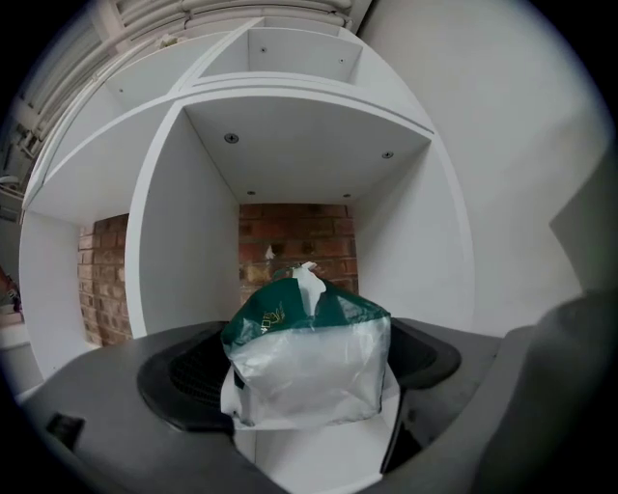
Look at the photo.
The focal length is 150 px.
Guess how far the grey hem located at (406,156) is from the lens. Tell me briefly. The camera can't see the grey hem from here.
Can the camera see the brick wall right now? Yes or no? Yes
